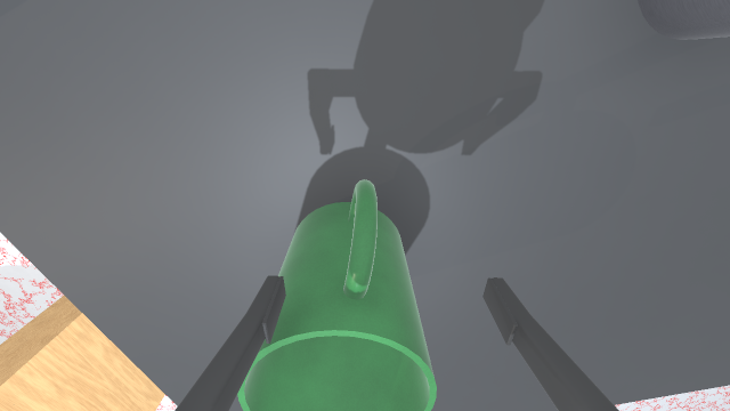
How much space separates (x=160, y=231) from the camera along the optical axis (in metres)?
0.21

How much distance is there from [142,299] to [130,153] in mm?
130

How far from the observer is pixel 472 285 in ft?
0.78

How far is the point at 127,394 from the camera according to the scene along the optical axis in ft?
3.83

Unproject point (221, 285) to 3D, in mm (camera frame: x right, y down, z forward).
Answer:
(-118, 66, 233)

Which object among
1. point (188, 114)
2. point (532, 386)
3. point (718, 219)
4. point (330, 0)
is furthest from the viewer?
point (532, 386)

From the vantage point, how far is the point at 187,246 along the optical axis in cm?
21.5

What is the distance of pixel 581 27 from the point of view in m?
0.16

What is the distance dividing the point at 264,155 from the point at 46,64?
0.13 meters

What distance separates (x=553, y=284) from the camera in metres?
0.24

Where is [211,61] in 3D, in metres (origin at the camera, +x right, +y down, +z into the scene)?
(-0.087, -0.082, 0.160)

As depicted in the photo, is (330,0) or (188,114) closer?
(330,0)

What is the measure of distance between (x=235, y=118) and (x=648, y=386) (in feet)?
1.56

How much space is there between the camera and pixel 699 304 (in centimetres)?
25.2

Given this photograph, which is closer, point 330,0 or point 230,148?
point 330,0

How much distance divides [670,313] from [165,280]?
440 mm

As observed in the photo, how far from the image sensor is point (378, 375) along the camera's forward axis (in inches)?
6.58
